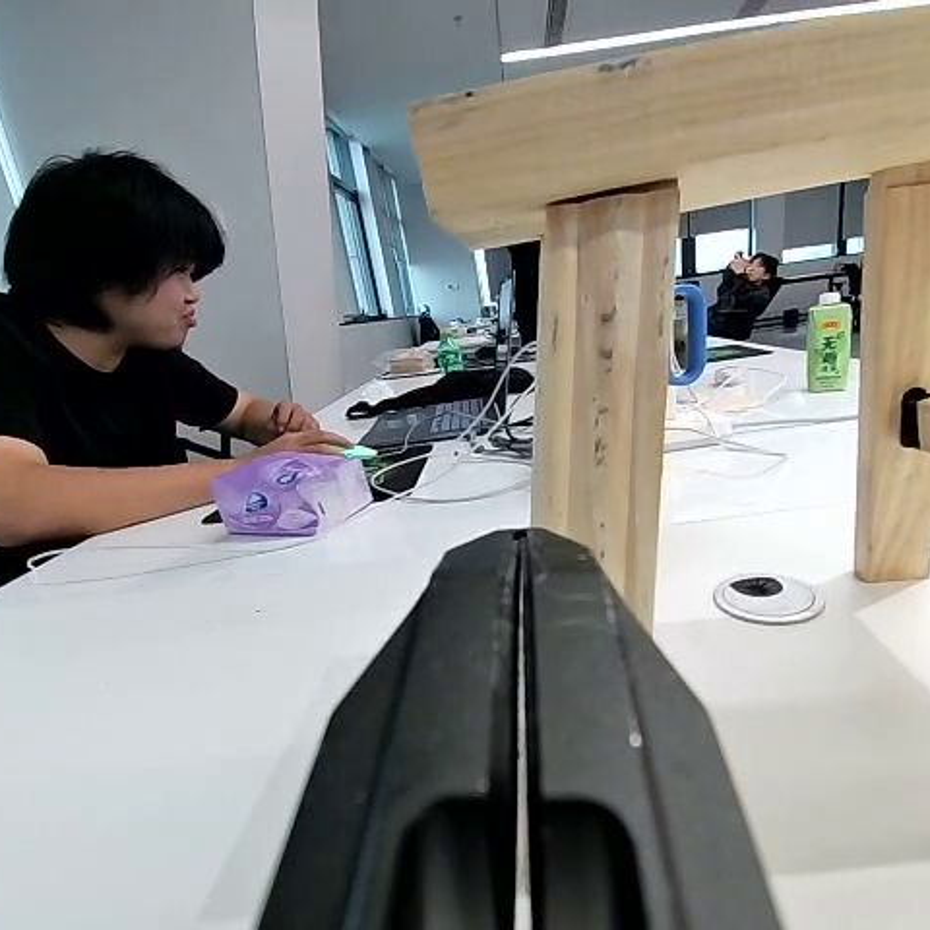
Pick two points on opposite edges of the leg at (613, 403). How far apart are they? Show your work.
Physical span ≈ 3.9 cm
Edge pixels: (537, 399), (662, 407)
Span in pixels = √((662 - 537)² + (407 - 399)²) = 125 px
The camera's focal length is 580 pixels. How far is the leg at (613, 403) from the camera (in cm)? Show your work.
Distance from the camera = focal length × physical span / span in pixels = 580 × 3.9 / 125 = 18.1 cm
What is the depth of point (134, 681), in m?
0.35
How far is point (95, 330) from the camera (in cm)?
78.9
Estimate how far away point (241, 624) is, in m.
0.41
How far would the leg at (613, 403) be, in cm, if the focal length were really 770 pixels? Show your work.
Distance from the camera = focal length × physical span / span in pixels = 770 × 3.9 / 125 = 24.0 cm
